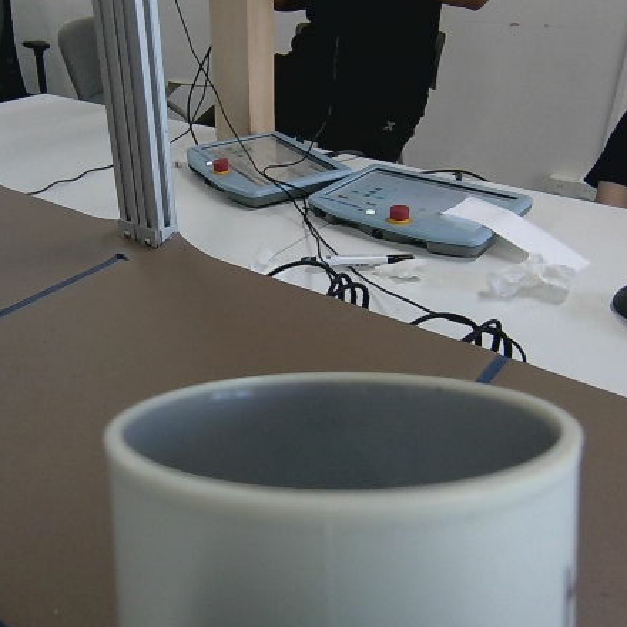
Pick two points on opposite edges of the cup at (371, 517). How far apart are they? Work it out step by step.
True span ≈ 8.5 cm
Edges: (113, 517), (576, 517)
Apparent span = 576 − 113 = 463 px
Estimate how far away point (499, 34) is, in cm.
221.6
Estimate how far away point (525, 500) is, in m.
0.104
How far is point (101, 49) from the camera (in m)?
0.636
